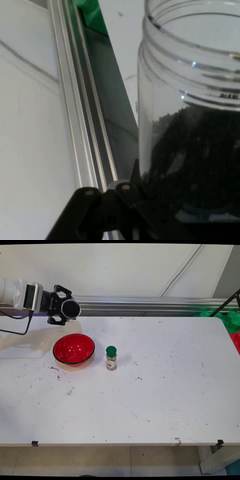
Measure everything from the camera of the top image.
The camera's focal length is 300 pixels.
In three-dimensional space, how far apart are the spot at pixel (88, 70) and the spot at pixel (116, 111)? About 13.2 cm.
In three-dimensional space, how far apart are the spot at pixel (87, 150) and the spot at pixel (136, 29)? About 22.3 cm.
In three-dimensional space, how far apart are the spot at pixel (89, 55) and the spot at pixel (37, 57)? About 12.0 cm.
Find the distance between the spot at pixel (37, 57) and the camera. 71.3 cm from the camera.
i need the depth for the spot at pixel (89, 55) 72.4 cm, roughly.
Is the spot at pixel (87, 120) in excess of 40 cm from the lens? yes
